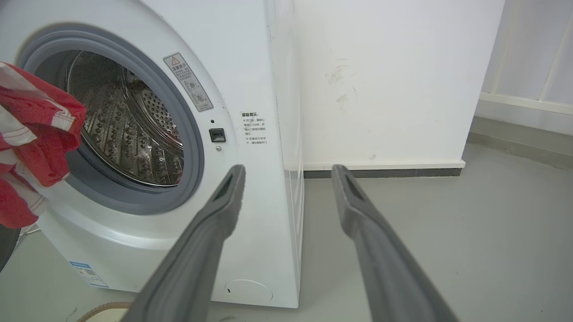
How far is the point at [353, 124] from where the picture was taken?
About 90 cm
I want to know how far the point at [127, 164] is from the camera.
About 62 cm
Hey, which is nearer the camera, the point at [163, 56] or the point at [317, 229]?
The point at [163, 56]
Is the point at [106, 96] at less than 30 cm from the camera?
Nope
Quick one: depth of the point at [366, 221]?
About 8 cm
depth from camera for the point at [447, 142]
About 88 cm
